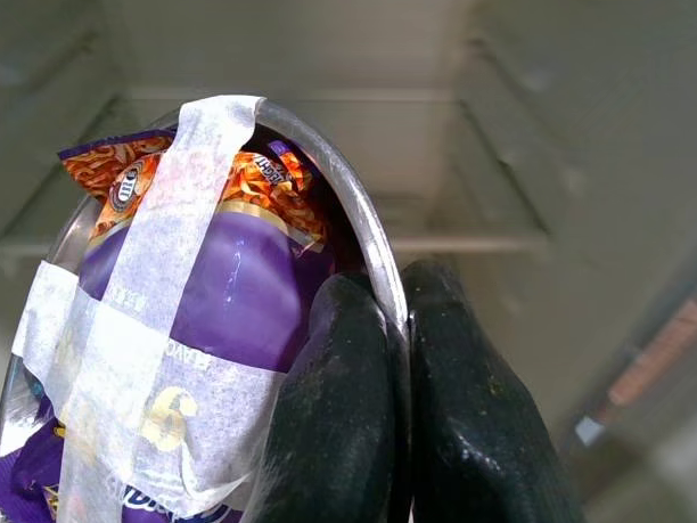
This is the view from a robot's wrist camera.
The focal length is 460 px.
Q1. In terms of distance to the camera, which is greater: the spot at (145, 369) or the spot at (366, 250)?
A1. The spot at (145, 369).

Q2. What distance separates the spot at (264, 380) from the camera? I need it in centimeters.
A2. 10.8 centimeters.

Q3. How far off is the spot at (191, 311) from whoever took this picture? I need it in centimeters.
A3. 11.1 centimeters.

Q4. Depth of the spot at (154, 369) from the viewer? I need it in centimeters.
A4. 11.2 centimeters.

